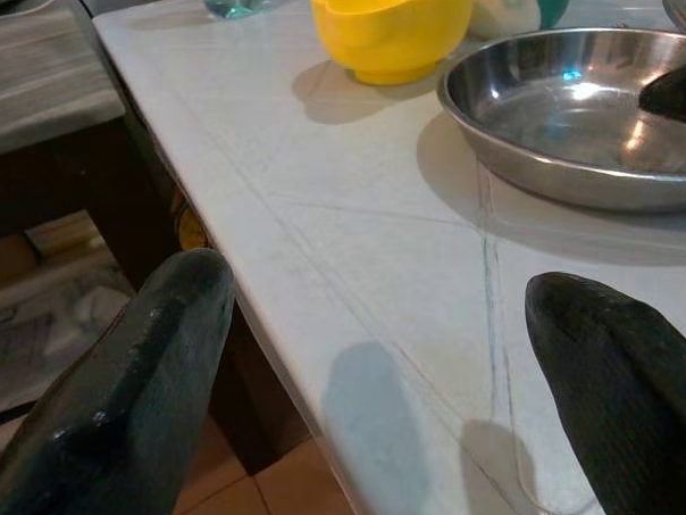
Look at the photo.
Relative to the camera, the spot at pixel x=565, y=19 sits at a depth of 346 mm.
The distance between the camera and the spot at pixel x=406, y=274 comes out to 184 mm.
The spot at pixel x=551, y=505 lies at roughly 116 mm from the camera.
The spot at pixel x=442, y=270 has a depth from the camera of 184 mm.
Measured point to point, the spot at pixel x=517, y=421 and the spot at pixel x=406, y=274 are 69 mm apart.
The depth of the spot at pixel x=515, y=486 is 121 mm.
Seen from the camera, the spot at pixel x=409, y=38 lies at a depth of 276 mm.
